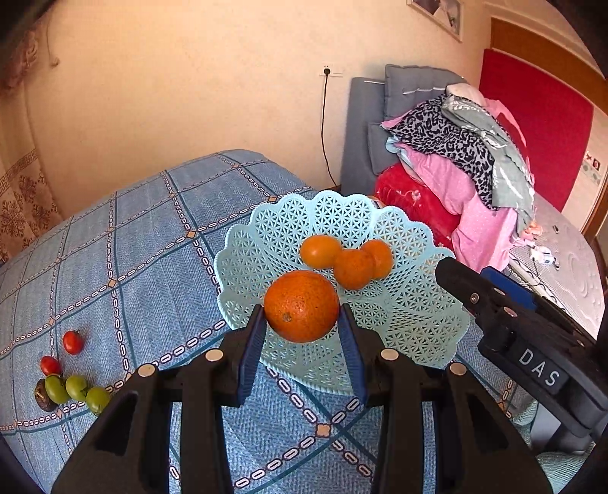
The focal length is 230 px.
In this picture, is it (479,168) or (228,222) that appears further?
(479,168)

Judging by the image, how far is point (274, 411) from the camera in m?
0.148

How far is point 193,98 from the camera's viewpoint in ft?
2.576

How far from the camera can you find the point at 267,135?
3.660 ft

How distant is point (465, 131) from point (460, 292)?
1.262 meters

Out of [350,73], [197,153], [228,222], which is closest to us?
[228,222]

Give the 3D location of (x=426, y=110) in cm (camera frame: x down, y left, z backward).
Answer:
(-84.4, -75.3, -107.6)

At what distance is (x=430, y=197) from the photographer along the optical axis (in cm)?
108.9

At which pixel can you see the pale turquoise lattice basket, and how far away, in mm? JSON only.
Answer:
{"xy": [410, 319], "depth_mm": 193}

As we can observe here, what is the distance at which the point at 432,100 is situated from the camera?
1085mm

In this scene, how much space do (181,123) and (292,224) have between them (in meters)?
0.947

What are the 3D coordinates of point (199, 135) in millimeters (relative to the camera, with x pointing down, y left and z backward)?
(-534, 476, -919)

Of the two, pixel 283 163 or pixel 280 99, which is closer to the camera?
pixel 280 99

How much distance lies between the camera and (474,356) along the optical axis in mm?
170

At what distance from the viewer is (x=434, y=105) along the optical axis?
3.476ft

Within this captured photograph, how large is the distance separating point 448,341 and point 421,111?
4.776ft

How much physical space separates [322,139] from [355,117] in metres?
0.258

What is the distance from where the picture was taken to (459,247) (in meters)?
0.966
